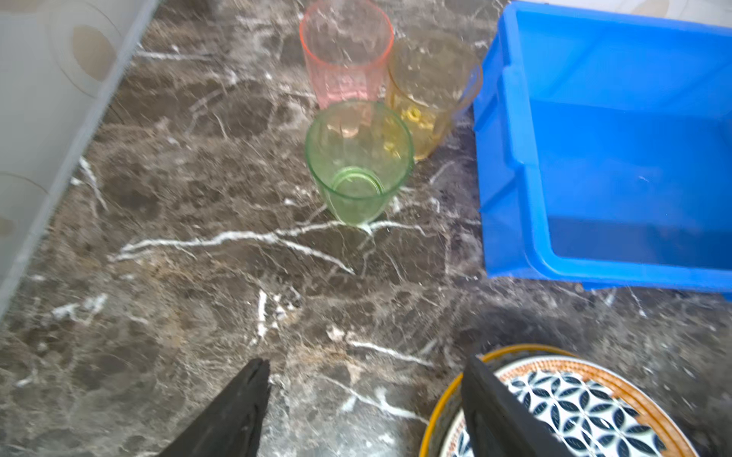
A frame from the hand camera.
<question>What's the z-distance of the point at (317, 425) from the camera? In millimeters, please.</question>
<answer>It's 220 millimeters away.</answer>
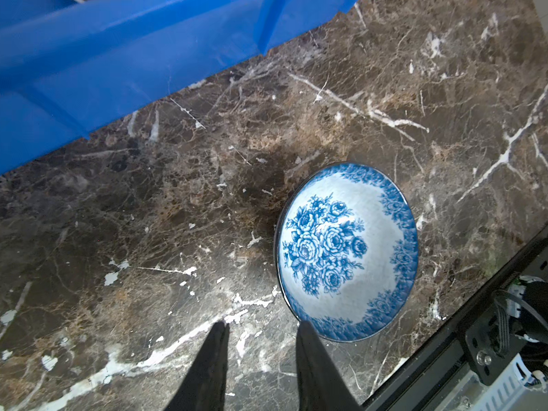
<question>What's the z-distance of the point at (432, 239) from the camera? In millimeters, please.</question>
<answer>It's 269 millimeters away.</answer>
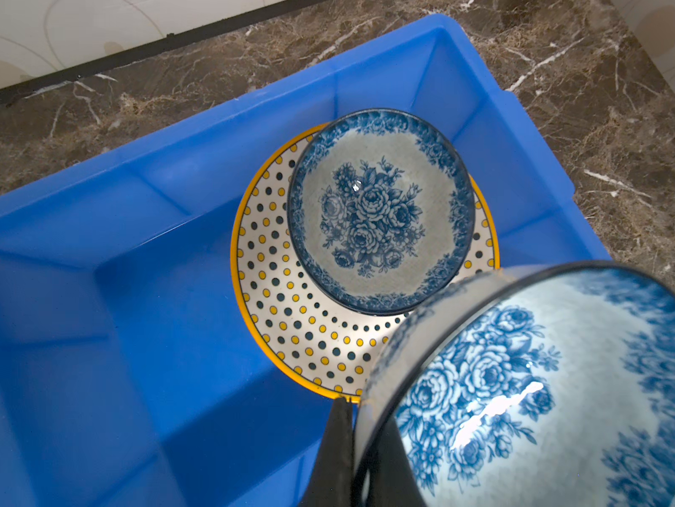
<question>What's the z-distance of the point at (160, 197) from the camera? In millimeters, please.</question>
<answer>It's 226 millimeters away.</answer>
